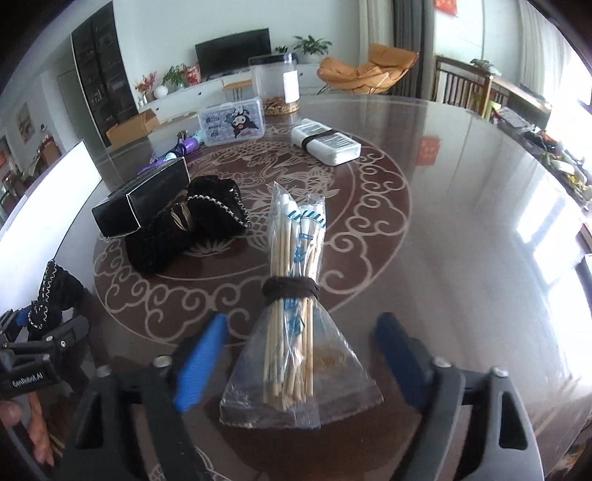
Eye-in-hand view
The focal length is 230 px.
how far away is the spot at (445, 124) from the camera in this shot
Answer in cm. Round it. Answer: 33
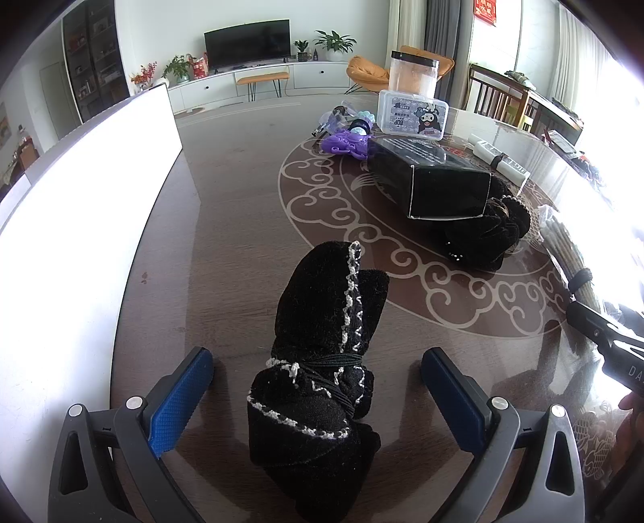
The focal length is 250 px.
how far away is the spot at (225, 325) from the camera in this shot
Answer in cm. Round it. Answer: 13
